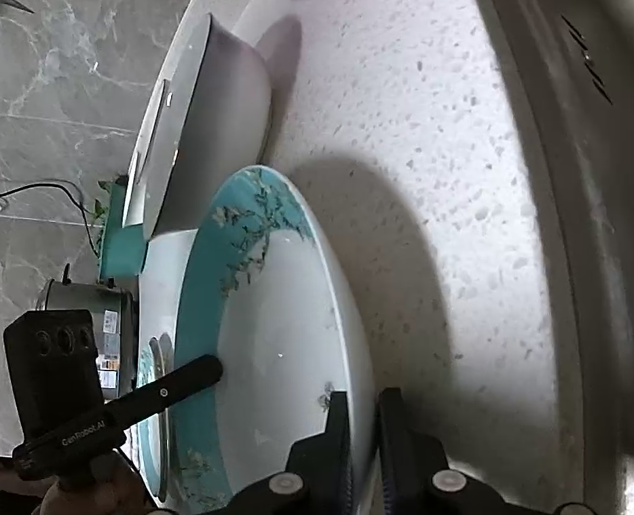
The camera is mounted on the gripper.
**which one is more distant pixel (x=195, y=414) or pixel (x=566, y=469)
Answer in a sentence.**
Checking pixel (x=195, y=414) against pixel (x=566, y=469), the farther from the camera turns out to be pixel (x=195, y=414).

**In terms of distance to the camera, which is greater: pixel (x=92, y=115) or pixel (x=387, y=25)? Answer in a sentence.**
Between pixel (x=92, y=115) and pixel (x=387, y=25), the object deeper in the scene is pixel (x=92, y=115).

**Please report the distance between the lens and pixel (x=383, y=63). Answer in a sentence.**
The distance between the lens and pixel (x=383, y=63) is 0.155 m.

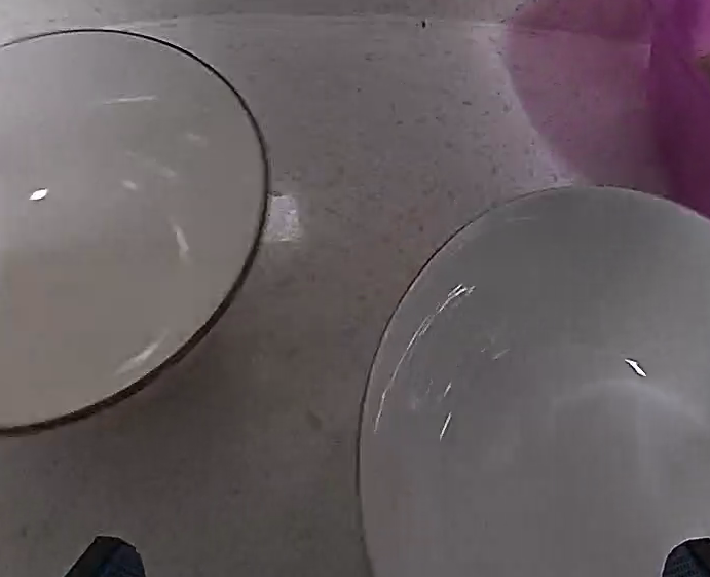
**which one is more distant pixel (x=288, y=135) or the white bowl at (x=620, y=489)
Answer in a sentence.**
Checking pixel (x=288, y=135) against the white bowl at (x=620, y=489), the farther from the camera turns out to be pixel (x=288, y=135).

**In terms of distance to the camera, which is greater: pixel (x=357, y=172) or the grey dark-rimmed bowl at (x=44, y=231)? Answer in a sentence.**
Between pixel (x=357, y=172) and the grey dark-rimmed bowl at (x=44, y=231), the object deeper in the scene is pixel (x=357, y=172).

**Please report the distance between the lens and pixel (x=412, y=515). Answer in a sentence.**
The distance between the lens and pixel (x=412, y=515) is 0.165 m.

